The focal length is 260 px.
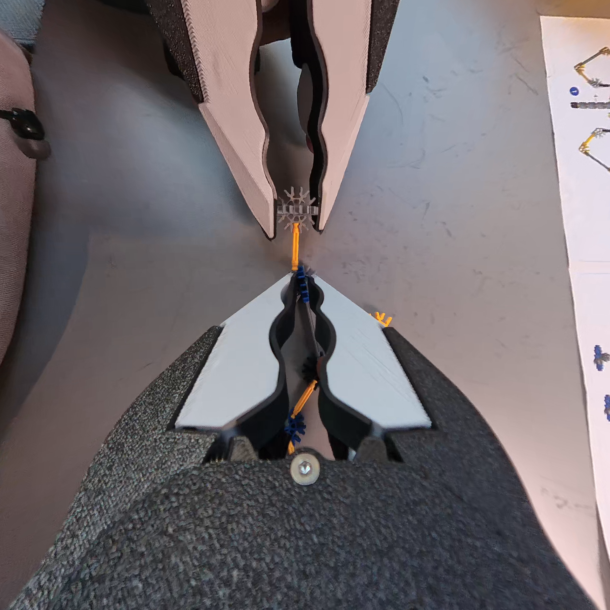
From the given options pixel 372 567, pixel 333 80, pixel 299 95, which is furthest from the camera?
pixel 299 95

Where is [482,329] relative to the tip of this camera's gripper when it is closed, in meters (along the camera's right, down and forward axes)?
(0.113, 0.030, 0.010)

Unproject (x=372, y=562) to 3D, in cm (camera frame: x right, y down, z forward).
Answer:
(1.1, 4.1, 4.1)

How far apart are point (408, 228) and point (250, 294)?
4.35 inches

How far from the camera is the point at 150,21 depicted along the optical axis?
0.174 metres

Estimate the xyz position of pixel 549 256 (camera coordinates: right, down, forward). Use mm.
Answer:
(162, -32, 169)

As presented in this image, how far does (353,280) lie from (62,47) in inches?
9.69

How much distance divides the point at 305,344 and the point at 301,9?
0.487 feet

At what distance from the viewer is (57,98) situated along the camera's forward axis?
0.543 feet

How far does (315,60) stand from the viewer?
104mm

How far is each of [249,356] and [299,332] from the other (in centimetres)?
7.6

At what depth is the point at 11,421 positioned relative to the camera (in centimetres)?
14.4

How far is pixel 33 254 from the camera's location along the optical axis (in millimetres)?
155

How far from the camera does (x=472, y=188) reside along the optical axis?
0.565ft

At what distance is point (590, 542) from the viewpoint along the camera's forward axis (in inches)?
5.97

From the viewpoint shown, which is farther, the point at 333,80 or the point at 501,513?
the point at 333,80

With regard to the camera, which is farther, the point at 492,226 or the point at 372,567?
the point at 492,226

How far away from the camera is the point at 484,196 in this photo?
172mm

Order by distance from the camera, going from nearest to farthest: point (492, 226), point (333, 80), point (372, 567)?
point (372, 567), point (333, 80), point (492, 226)

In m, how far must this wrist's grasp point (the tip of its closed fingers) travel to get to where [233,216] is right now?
0.063

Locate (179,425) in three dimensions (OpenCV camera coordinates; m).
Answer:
(-0.031, 0.030, 0.064)

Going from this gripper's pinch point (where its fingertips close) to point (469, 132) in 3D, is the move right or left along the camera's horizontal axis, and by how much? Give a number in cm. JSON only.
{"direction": "right", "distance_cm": 11.3}

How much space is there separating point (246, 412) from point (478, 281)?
167 mm

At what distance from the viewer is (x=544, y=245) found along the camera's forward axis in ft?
0.557

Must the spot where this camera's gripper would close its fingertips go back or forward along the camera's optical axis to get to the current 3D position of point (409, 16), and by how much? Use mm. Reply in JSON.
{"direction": "forward", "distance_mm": 31}

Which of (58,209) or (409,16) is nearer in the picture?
(58,209)

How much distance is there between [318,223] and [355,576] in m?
0.136
